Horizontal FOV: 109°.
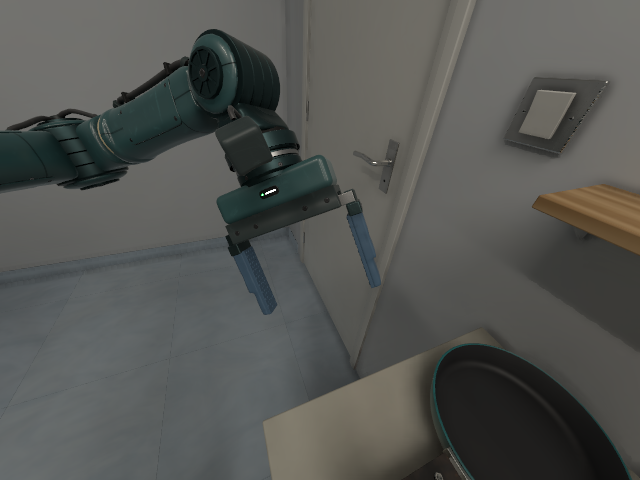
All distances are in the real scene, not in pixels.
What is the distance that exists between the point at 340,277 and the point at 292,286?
0.546 metres

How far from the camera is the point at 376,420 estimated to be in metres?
0.335

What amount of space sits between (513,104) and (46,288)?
2.379 meters

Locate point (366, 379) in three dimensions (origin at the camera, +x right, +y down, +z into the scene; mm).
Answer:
(76, 229, 379)

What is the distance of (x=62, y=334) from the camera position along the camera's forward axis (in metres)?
1.234

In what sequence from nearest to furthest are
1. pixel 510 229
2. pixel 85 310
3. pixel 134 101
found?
pixel 134 101 < pixel 510 229 < pixel 85 310

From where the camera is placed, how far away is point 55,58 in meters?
1.043

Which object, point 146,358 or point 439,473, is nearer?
point 439,473

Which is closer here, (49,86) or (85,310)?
(49,86)

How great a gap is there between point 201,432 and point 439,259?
1139 millimetres

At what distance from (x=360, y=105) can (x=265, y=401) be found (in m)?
1.268

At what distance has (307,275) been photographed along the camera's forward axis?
1702 mm

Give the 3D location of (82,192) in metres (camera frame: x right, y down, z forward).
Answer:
(-1.399, -0.280, 1.360)

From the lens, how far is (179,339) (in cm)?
125.3

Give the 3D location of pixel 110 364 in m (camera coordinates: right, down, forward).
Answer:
(-1.026, 0.610, 1.130)

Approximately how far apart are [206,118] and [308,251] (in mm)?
1417

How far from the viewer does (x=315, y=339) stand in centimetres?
130.2

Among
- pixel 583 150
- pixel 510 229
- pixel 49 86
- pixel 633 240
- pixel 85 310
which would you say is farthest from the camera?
pixel 85 310

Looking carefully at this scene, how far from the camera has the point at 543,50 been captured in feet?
1.077

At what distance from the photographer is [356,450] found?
0.307 metres

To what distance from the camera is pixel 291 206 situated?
20.4 centimetres

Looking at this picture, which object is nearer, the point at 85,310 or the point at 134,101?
the point at 134,101

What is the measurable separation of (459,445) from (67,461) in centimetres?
135.9
